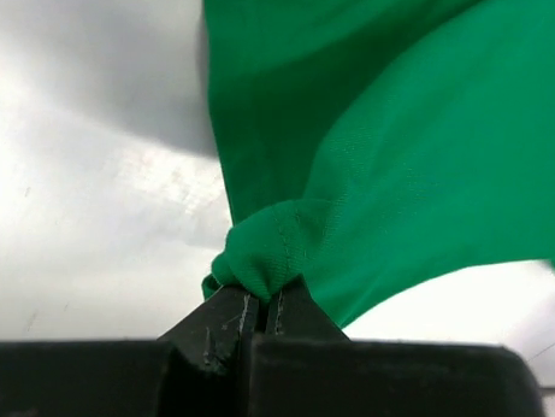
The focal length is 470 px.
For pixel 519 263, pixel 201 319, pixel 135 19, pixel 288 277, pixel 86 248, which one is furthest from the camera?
pixel 519 263

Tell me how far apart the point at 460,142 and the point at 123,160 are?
165 mm

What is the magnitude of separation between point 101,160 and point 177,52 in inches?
2.02

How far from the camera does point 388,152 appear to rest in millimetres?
220

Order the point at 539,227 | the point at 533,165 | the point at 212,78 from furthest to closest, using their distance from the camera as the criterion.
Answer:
the point at 539,227, the point at 533,165, the point at 212,78

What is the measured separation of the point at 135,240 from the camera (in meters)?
0.213

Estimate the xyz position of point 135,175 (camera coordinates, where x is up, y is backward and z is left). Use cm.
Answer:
(1.4, -19.5, 5.8)

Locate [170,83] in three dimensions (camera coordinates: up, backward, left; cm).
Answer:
(4.7, -18.0, 4.0)

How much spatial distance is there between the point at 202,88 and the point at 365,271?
0.134 metres

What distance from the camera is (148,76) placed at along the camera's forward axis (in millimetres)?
175

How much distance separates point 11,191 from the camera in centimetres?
17.6

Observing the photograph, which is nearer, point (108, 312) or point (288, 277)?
point (288, 277)

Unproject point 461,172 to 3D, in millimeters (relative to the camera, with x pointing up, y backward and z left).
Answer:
(19, -254, -100)

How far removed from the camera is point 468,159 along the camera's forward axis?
0.826 ft

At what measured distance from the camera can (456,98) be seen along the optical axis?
0.738 feet

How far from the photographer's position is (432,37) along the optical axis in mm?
203

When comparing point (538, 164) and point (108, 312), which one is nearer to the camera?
point (108, 312)

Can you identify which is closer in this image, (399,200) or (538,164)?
(399,200)

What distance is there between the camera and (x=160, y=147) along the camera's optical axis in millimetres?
193

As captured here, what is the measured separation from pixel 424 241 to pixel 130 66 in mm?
185

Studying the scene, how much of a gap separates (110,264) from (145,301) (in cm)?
3.2

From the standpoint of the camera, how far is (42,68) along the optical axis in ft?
0.520

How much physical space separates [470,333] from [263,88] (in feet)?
1.119
